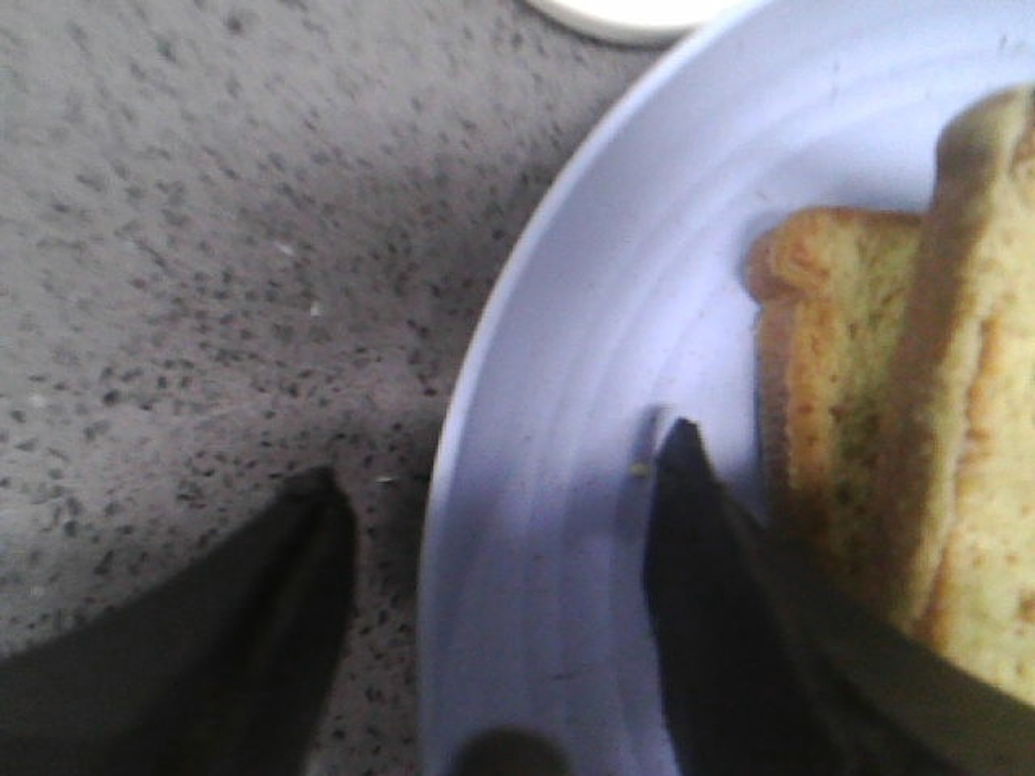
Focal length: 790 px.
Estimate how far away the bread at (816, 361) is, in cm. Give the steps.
Actual span: about 5.1 cm
Opposite edges: (792, 532), (839, 208)
Span in the image = sqrt((839 - 792)^2 + (532 - 208)^2) = 327 px
Depth = focal length * actual span / span in the image = 790 * 5.1 / 327 = 12.3 cm
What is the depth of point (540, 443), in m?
0.124
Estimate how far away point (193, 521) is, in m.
0.133
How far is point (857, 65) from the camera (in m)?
0.139
